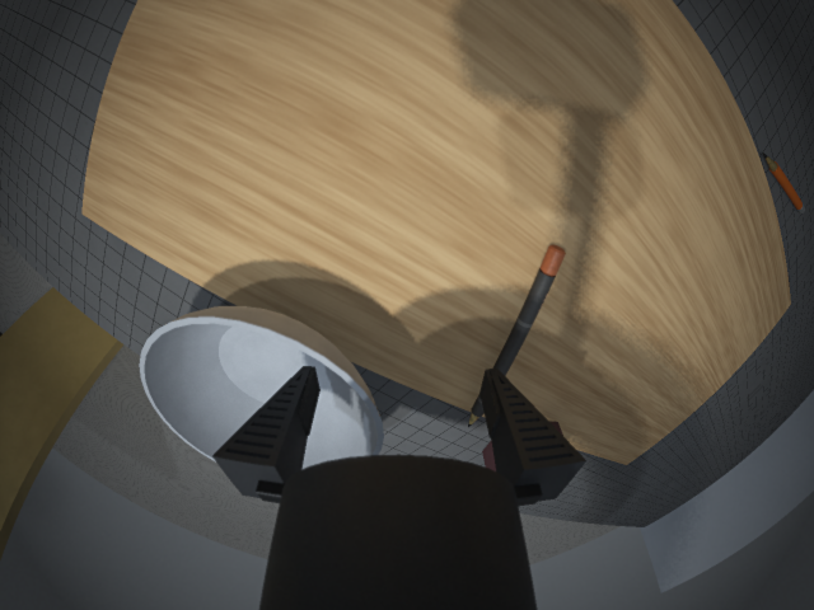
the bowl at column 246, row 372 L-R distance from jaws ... left 9.3 cm
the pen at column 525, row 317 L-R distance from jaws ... right 6.2 cm
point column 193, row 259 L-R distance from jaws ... left 10.4 cm
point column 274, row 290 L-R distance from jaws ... left 6.2 cm
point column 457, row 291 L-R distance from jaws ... right 2.7 cm
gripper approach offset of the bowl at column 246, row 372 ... 1.4 cm
